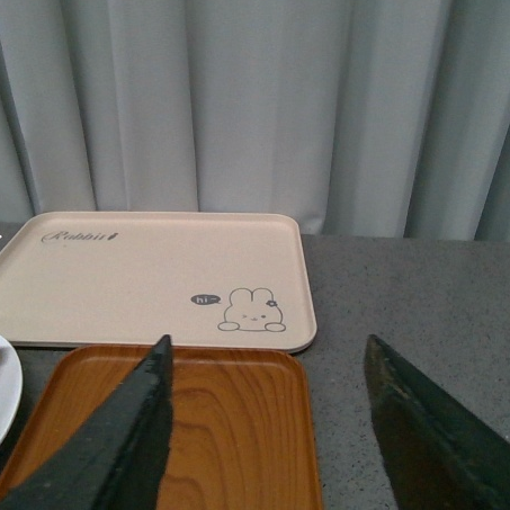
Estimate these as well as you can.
### How much further along its pointing direction must the tool tip go to reach the level of the orange tray located at 241,439? Use a full sentence.
The approach-axis offset between the TCP and the orange tray located at 241,439 is 5.8 inches.

### To aim the TCP right at the orange tray located at 241,439, is that up or down in the image? Use a full sentence.
The gripper, to aim squarely at the orange tray located at 241,439, must move in the image down.

